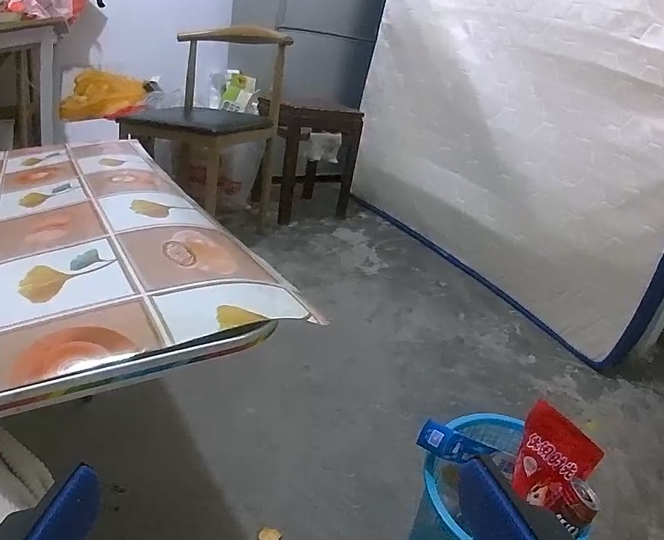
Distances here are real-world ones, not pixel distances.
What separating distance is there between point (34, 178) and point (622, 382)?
1.51 meters

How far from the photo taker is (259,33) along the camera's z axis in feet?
4.22

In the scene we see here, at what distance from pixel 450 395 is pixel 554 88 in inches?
40.09

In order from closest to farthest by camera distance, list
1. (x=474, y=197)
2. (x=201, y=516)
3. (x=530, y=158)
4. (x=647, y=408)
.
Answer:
(x=201, y=516) < (x=647, y=408) < (x=530, y=158) < (x=474, y=197)

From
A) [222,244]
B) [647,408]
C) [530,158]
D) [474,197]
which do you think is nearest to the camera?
[222,244]

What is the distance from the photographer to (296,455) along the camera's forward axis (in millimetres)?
733

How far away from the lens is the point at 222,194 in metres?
1.67

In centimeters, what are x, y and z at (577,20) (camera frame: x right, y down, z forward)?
(80.8, -83.0, 111.7)

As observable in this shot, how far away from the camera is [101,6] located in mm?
1627

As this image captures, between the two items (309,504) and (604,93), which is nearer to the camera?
(309,504)

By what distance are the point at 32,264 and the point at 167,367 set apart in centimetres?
14.5

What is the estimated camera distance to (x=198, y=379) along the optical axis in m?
0.86

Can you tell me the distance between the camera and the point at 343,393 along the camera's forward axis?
0.90 metres

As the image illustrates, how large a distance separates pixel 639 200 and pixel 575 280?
32.2cm

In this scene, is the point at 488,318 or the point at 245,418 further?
the point at 488,318

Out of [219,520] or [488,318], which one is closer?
[219,520]

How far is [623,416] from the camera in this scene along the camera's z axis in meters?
0.99

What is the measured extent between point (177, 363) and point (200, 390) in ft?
2.22

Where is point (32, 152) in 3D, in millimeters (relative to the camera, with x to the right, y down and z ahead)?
(-440, -197, 550)

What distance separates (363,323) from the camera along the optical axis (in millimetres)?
1159

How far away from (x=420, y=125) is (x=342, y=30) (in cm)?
66.9

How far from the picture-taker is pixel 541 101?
127.0cm

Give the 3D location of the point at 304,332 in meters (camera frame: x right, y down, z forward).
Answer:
(-0.066, 0.150, 1.075)
